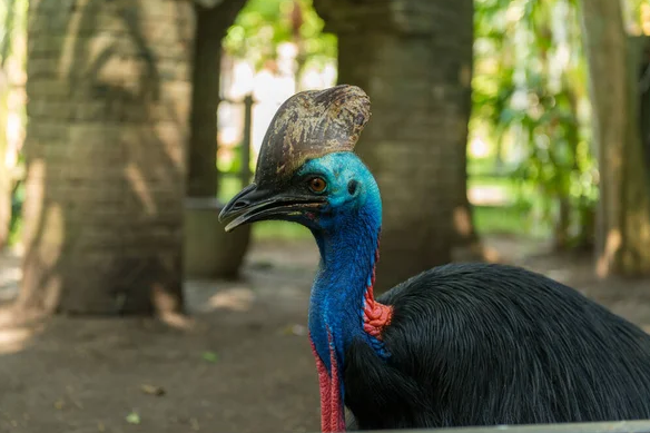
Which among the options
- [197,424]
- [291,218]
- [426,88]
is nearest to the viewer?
[291,218]

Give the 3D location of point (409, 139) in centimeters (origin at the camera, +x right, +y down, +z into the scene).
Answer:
(70, -64, 832)

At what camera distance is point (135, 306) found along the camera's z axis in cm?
706

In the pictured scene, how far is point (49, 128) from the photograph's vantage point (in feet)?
23.0

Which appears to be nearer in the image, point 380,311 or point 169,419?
point 380,311

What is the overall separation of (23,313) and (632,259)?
5.60m

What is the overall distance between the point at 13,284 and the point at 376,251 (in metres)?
6.83

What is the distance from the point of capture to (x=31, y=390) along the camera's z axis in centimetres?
549

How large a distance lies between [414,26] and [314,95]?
5.61 m

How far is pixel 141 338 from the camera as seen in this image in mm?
6730

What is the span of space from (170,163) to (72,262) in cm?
98

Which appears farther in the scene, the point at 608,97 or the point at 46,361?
the point at 608,97

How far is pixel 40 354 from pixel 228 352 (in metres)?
1.22

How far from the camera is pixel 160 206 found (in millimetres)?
7100

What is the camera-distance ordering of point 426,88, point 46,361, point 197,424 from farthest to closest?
point 426,88
point 46,361
point 197,424

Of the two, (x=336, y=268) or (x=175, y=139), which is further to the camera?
(x=175, y=139)

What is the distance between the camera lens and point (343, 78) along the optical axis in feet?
28.0

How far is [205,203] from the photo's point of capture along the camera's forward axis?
9835mm

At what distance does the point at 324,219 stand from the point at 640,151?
729cm

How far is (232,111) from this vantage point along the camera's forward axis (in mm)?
24152

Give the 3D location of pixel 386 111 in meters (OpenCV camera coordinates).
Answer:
(0.51, -0.87, 8.27)

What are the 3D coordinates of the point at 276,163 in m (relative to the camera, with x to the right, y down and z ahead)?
(-0.13, -0.14, 2.70)

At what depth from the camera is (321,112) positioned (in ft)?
8.97
